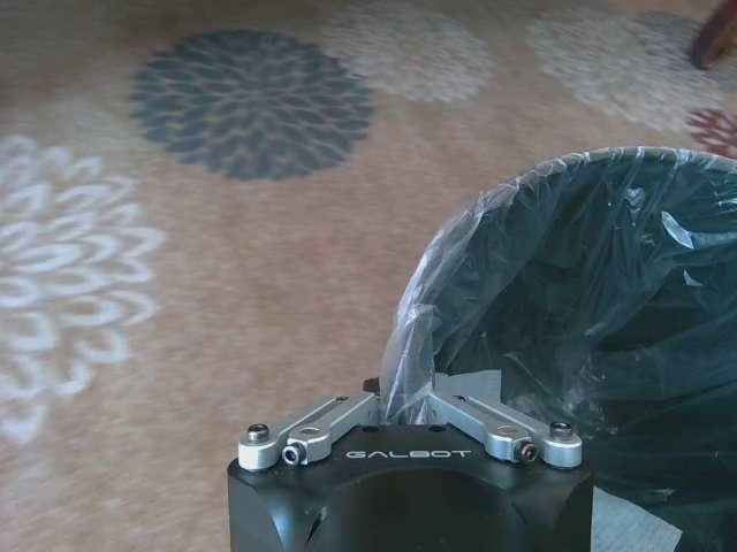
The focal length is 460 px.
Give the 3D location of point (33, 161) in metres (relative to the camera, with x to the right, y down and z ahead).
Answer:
(-0.429, -0.154, 0.573)

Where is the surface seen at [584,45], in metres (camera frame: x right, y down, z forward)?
(0.477, -0.530, 1.003)

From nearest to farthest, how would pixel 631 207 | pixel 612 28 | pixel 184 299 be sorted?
1. pixel 631 207
2. pixel 184 299
3. pixel 612 28

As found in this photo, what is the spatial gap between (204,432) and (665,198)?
0.420m

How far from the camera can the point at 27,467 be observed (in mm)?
397

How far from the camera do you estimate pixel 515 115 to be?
2.663 feet

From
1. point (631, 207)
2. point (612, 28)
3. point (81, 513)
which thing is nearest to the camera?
point (631, 207)

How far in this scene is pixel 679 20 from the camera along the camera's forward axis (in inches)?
46.04

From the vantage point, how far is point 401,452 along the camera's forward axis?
12.1 centimetres

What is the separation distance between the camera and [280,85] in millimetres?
741

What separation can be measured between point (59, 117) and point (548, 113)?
79.3 centimetres

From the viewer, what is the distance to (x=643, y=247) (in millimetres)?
211

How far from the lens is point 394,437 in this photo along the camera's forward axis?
133 mm

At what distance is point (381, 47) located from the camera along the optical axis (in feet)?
2.800

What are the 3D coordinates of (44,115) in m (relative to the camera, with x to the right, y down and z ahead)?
(-0.447, -0.229, 0.617)

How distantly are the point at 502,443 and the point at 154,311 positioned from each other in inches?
18.32

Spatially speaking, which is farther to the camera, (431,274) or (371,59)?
(371,59)

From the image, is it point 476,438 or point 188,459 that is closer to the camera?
point 476,438

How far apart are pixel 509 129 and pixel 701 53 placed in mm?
609

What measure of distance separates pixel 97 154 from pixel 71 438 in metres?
0.373

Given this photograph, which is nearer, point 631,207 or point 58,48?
point 631,207

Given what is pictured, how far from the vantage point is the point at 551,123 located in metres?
0.818

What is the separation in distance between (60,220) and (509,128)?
2.265 feet
